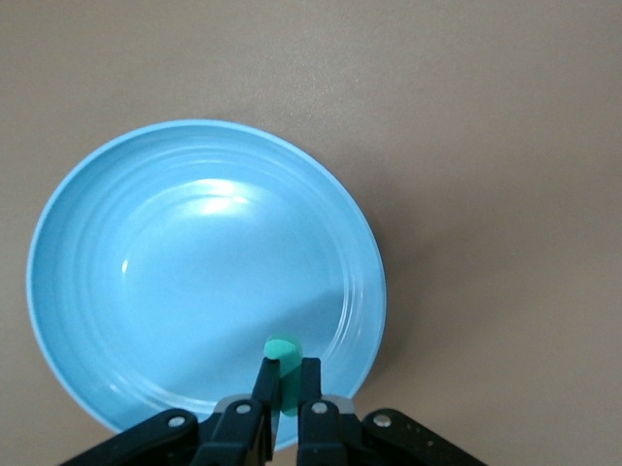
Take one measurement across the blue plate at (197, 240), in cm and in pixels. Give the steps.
True span ~ 19.2 cm
Edge pixels: (27, 294), (374, 242)
Apparent span = sqrt((374 - 27)**2 + (294 - 242)**2) = 351 px
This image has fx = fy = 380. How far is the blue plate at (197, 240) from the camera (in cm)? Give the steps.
Depth = focal length * true span / apparent span = 380 * 19.2 / 351 = 20.8 cm
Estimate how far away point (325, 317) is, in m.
0.225
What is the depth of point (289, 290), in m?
0.224
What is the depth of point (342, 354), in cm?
22.2
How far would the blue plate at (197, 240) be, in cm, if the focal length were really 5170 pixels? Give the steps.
Depth = focal length * true span / apparent span = 5170 * 19.2 / 351 = 282.8 cm
